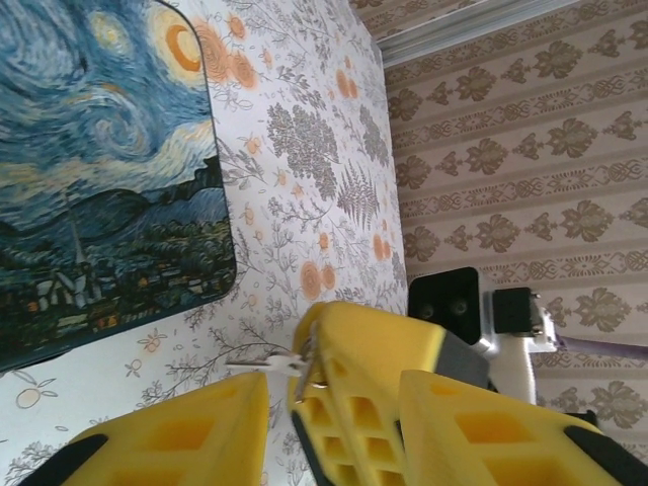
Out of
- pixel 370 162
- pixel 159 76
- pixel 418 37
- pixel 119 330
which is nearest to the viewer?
pixel 119 330

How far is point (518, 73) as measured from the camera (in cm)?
69.6

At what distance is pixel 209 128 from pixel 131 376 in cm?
13.7

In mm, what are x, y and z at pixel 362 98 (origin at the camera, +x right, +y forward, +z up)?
(56, 625, 230)

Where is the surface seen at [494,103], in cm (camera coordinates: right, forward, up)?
(30.3, 71.1, 25.4)

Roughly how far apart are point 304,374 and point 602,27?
31.56 inches

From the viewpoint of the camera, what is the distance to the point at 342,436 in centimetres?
12.0

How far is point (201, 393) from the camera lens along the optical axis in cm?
7.8

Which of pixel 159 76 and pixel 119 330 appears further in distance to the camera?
pixel 159 76

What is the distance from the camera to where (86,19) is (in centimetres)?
13.1

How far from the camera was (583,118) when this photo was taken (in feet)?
2.11

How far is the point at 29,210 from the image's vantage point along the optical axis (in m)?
0.11

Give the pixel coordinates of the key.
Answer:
(262,363)

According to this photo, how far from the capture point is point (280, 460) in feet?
1.03

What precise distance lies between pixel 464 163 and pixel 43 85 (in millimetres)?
704

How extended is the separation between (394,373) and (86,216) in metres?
0.10

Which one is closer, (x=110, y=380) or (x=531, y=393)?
(x=531, y=393)

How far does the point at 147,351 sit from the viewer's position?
0.22 m
